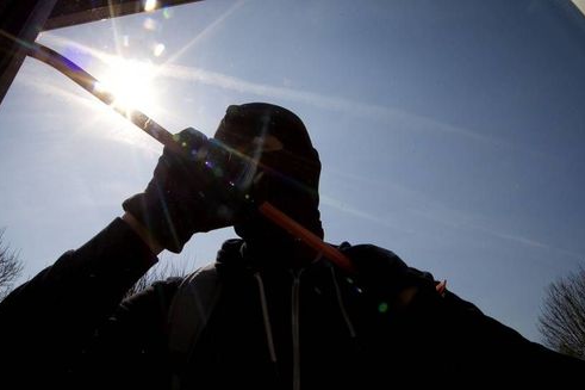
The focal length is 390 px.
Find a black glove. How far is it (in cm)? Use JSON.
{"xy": [185, 193], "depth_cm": 54.7}
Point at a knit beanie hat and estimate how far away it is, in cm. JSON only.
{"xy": [282, 130], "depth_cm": 79.4}
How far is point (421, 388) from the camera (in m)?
0.617
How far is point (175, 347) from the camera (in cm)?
63.7
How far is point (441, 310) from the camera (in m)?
0.620
